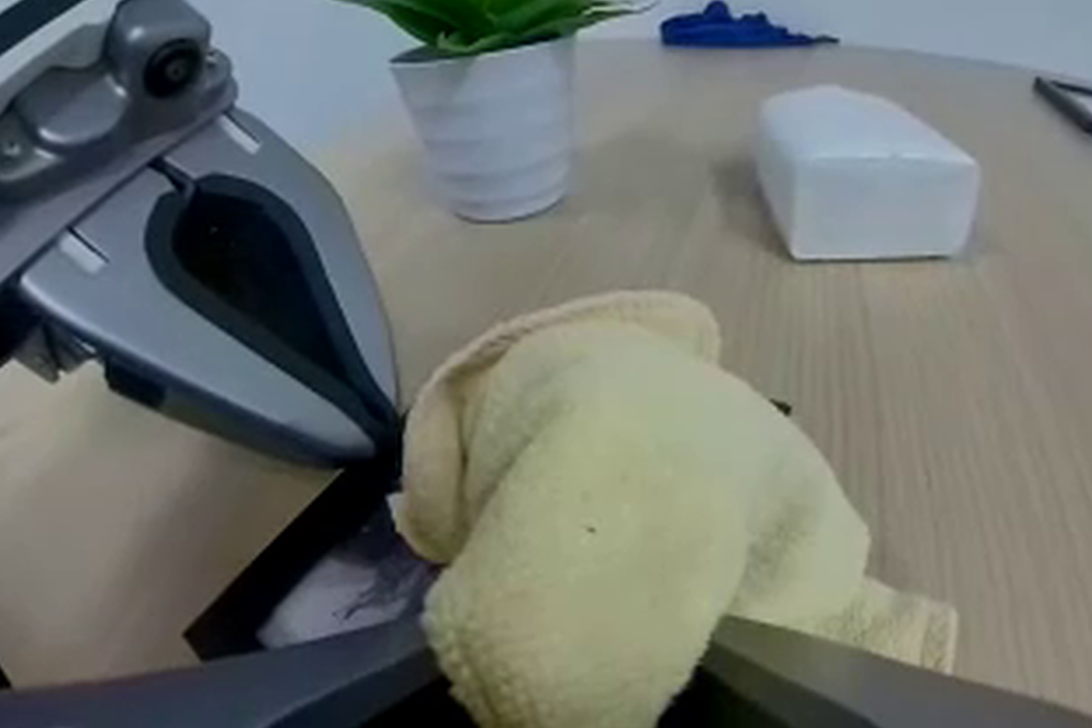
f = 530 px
| gripper opening for the white ribbed pot at (495, 117) | 0.08m |
| camera range to the cloth at (603, 491) | 0.08m |
| the white ribbed pot at (495, 117) depth from viewpoint | 0.26m |
